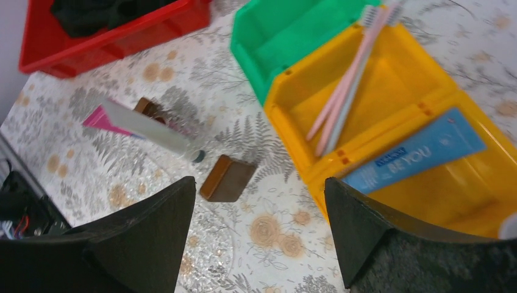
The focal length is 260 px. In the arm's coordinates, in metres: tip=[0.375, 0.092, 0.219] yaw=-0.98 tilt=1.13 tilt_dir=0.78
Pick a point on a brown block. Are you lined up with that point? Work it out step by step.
Brown block: at (232, 172)
Going straight down, the gripper lands at: (316, 195)
Gap right in the image ≈ -0.099 m
Gap up in the image ≈ 0.029 m
Image right, in the arm's axes = (cos(yaw), sin(yaw)) = (cos(-0.98), sin(-0.98)) = (0.557, -0.830)
Image up, in the arm's axes = (-sin(yaw), cos(yaw)) = (0.830, 0.557)
Move = gap right · image right + gap up · image up = -0.099 · (0.557, -0.830) + 0.029 · (0.830, 0.557) = (-0.031, 0.098) m
Target = tip + move = (0.375, 0.092) + (-0.031, 0.098) = (0.344, 0.190) m
Distance to move = √((-0.031)² + 0.098²) = 0.103 m
Lined up (within 0.02 m)? 0.103 ≥ 0.02, so no
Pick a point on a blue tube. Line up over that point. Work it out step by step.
Blue tube: at (447, 140)
Going straight down, the gripper lands at: (316, 195)
Gap right in the image ≈ 0.130 m
Gap up in the image ≈ 0.047 m
Image right, in the arm's axes = (cos(yaw), sin(yaw)) = (cos(-0.98), sin(-0.98)) = (0.557, -0.830)
Image up, in the arm's axes = (-sin(yaw), cos(yaw)) = (0.830, 0.557)
Move = gap right · image right + gap up · image up = 0.130 · (0.557, -0.830) + 0.047 · (0.830, 0.557) = (0.111, -0.082) m
Target = tip + move = (0.375, 0.092) + (0.111, -0.082) = (0.486, 0.010) m
Distance to move = √(0.111² + (-0.082)²) = 0.138 m
Lined up before moving (within 0.02 m)? 0.138 ≥ 0.02, so no
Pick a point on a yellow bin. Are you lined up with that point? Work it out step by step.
Yellow bin: at (458, 195)
Going straight down, the gripper lands at: (316, 195)
Gap right in the image ≈ 0.149 m
Gap up in the image ≈ -0.002 m
Image right, in the arm's axes = (cos(yaw), sin(yaw)) = (cos(-0.98), sin(-0.98)) = (0.557, -0.830)
Image up, in the arm's axes = (-sin(yaw), cos(yaw)) = (0.830, 0.557)
Move = gap right · image right + gap up · image up = 0.149 · (0.557, -0.830) + (-0.002) · (0.830, 0.557) = (0.081, -0.125) m
Target = tip + move = (0.375, 0.092) + (0.081, -0.125) = (0.456, -0.033) m
Distance to move = √(0.081² + (-0.125)²) = 0.149 m
Lined up (within 0.02 m)? 0.149 ≥ 0.02, so no
